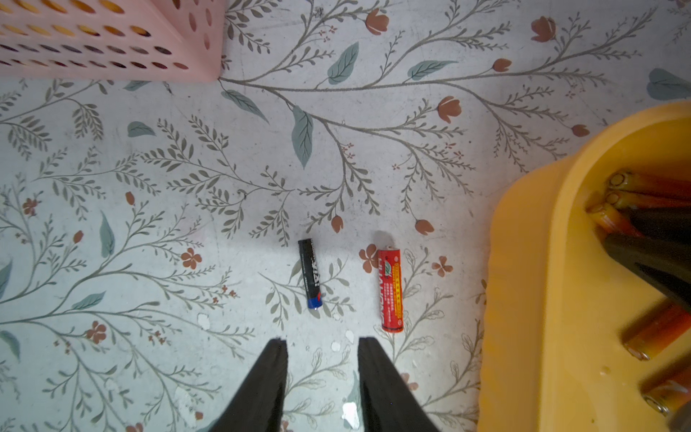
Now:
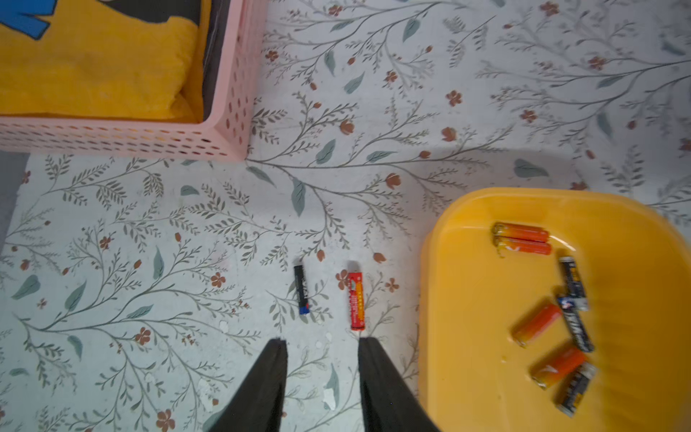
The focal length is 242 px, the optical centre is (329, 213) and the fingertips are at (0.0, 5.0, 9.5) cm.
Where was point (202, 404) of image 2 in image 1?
[181, 417]
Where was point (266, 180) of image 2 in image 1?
[253, 111]
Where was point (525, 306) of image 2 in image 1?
[644, 302]
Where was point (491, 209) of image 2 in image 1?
[632, 149]
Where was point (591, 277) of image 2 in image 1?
out of view
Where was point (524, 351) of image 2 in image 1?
[640, 363]
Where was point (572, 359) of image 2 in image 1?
out of view
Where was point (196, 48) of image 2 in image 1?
out of view
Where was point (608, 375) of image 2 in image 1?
out of view
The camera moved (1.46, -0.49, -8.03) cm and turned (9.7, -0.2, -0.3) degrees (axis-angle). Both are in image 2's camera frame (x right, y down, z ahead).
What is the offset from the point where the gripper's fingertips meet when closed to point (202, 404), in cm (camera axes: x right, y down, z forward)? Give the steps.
Same point in image 1: (181, 417)
Lens distortion: small
Without the rotation = (181, 417) rotated by (-9.7, 0.2, 0.3) degrees = (154, 498)
Parallax in y = 498 - 404 = 94 px
Pixels from centre = 498 - 213 = 285 px
Depth = (focal length * move down - pixels from centre * move ahead) / parallax = (242 * (-0.49) - 285 * (-8.03)) / 94 = (-118.58 - (-2288.55)) / 94 = 2169.97 / 94 = 23.1 cm
Right of the camera: about -12.1 cm
Down from the camera: about 17.1 cm
From the fingertips = (right, down, depth) - fingertips = (-12.1, 17.1, 23.1) - (0.0, 5.0, 9.5) = (-12.1, 12.1, 13.6) cm
If I closed now, would that point be between the fingertips? no
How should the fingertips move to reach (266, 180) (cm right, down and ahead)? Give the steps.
Same point in image 1: (253, 111)
Lens distortion: small, but non-square pixels can throw off triangulation
Depth: about 26.4 cm
Right of the camera: about -6.8 cm
Down from the camera: about -3.4 cm
From the fingertips = (right, down, depth) - fingertips = (-6.8, -3.4, 26.4) - (0.0, 5.0, 9.5) = (-6.8, -8.4, 16.9) cm
If I closed now, would that point be between the fingertips? no
